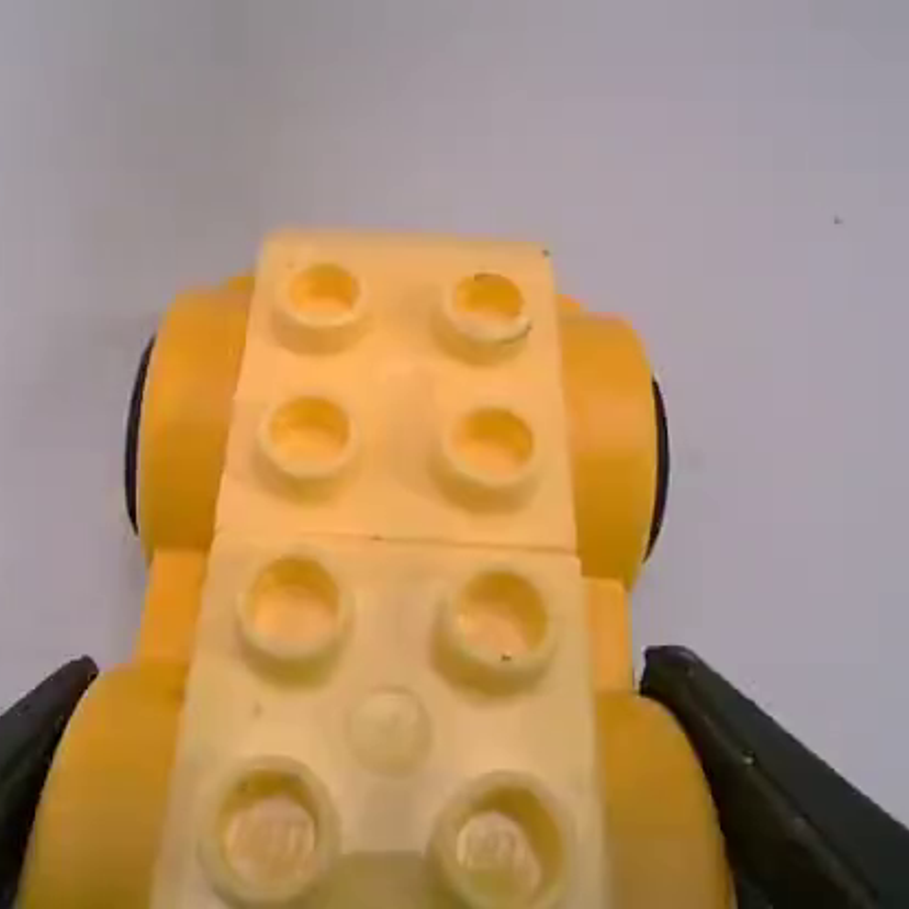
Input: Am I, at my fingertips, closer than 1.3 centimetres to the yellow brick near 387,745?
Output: no
